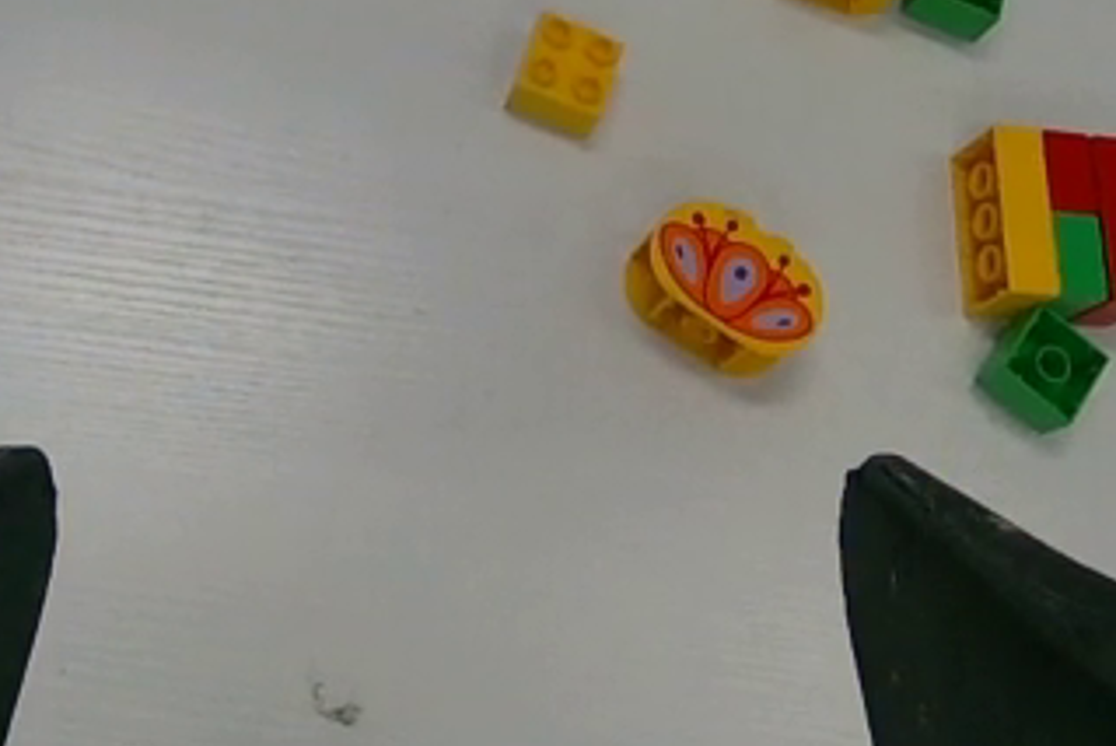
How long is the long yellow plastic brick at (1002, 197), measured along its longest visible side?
That's around 66 mm.

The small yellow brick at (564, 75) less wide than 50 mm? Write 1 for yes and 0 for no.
1

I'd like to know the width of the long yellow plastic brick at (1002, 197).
roughly 33 mm

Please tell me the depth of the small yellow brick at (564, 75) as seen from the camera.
That's 468 mm.

